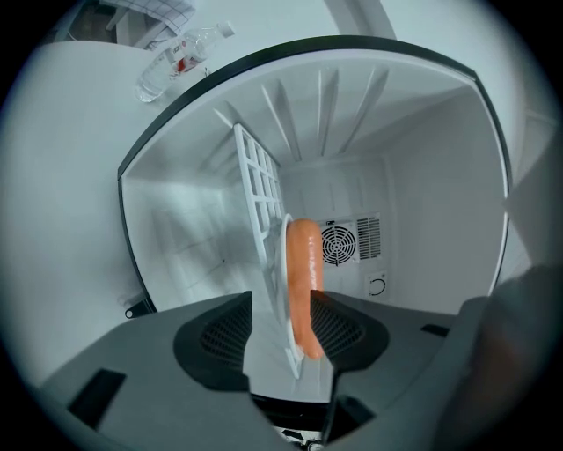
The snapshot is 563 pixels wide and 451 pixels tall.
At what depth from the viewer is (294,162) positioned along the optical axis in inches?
9.29

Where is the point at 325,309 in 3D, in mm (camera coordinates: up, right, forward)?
(-55, 28, 77)

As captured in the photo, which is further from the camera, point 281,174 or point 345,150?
point 281,174

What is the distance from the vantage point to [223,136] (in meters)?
0.111

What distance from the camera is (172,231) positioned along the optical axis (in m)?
0.180

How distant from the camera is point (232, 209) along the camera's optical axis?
30.3cm

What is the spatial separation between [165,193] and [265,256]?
0.645 feet

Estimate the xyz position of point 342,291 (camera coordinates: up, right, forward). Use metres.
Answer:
(-0.152, 0.141, 0.278)

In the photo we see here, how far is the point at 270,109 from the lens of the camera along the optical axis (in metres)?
0.090

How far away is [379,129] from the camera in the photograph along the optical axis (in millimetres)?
130

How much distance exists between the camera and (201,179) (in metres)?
0.207

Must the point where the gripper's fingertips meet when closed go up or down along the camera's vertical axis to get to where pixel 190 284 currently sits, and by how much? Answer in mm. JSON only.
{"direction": "down", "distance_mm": 49}

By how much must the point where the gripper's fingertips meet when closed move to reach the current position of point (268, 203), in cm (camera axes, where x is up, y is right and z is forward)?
(8.1, -2.4, 4.6)

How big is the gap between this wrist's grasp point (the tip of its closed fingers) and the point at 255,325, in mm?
277

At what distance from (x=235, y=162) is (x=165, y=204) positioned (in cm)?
13.2

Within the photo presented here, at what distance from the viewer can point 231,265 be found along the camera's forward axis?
0.310 m

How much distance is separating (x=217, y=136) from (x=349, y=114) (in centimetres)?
13.6

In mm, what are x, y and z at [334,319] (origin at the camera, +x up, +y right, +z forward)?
(-55, 31, 66)

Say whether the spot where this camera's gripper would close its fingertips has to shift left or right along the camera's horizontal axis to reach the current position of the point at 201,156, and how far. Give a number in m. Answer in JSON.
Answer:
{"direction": "left", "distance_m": 0.106}

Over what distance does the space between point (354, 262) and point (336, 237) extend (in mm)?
73

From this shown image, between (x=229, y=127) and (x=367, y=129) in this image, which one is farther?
(x=367, y=129)

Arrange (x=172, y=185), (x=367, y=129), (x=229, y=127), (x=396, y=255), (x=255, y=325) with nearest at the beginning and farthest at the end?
(x=229, y=127) < (x=367, y=129) < (x=172, y=185) < (x=396, y=255) < (x=255, y=325)

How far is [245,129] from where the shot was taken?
112 millimetres

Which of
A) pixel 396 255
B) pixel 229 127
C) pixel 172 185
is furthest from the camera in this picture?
pixel 396 255

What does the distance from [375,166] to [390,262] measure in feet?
0.695

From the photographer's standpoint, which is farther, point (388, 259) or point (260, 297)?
point (260, 297)

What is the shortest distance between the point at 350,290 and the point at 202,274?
0.321 metres
